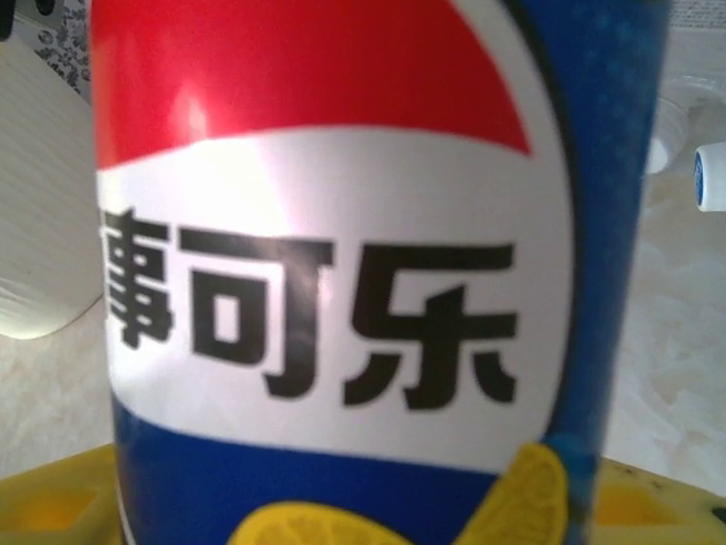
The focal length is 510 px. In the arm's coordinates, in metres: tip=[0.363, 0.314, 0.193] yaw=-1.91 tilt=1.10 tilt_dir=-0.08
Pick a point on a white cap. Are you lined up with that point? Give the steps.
White cap: at (718, 179)
Where the gripper would land if lowered straight down: (515, 536)
Gap right in the picture ≈ 0.119 m
Gap up in the picture ≈ 0.125 m
Picture right, in the arm's axes = (cos(yaw), sin(yaw)) = (cos(-1.91), sin(-1.91)) = (-0.333, -0.943)
Picture up, in the arm's axes = (-sin(yaw), cos(yaw)) = (0.943, -0.333)
Move = gap right * picture right + gap up * picture up = 0.119 * (-0.333, -0.943) + 0.125 * (0.943, -0.333) = (0.078, -0.154) m
New position = tip + move = (0.363, 0.314) + (0.078, -0.154) = (0.441, 0.160) m
Length of the move = sqrt(0.078^2 + (-0.154)^2) = 0.173 m
Lined up (within 0.02 m)? 0.173 >= 0.02, so no
